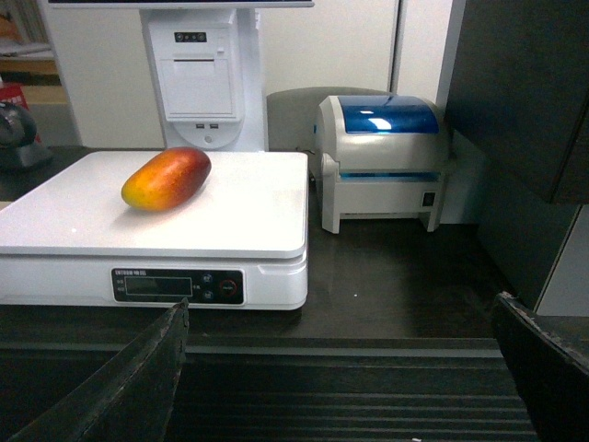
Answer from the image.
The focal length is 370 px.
> Relative to my fingertips, how far to the side is the blue lid?
A: 7.7 cm to the left
B: 7.7 cm to the right
B: 7.7 cm to the right
> which closer to fingertip, the scale at x=145, y=269 or the white printer-like machine at x=379, y=166
A: the white printer-like machine
B: the scale
B: the scale
> Measured only along the gripper's pointing direction, how far away from the fingertips is the blue lid?
A: 174.9 cm
B: 352.1 cm
C: 86.9 cm
D: 43.2 cm
D: 43.2 cm
